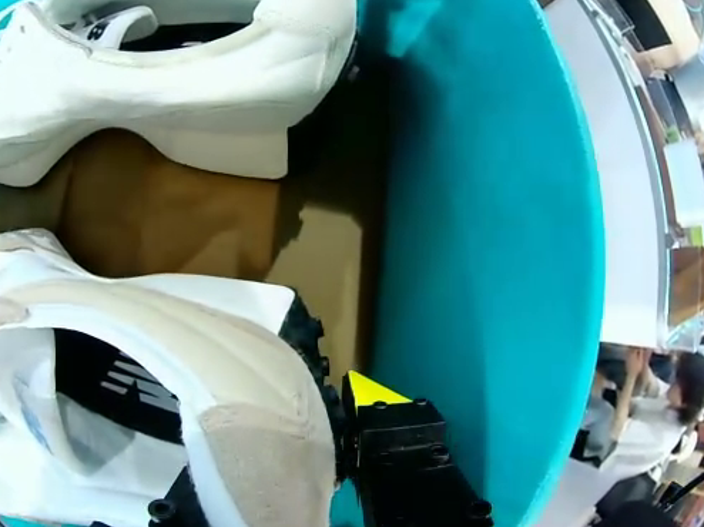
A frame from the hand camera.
- Which of point (356, 224) or the box wall seen at (495, 192) is the shorter distance from the camera?
= box wall seen at (495, 192)
- I want to know how far point (468, 231) is from point (523, 180). Use cm. Leave out the unit.
= 3.2
- How far is point (335, 54) to the box wall seen at (495, 192)? Use cm. Leave out the unit.
= 7.5
- Relative to the camera, is point (468, 231) farther off than point (523, 180)?
= Yep.
- Quick one: depth of point (250, 188)? Use cm. Leave out the unit.
= 16.1
- Compared with point (335, 54), is point (384, 359) farther from the camera?
= Yep.
- Give the depth of point (559, 356) relative to the camera. Use cm. Leave out the unit.
= 6.4
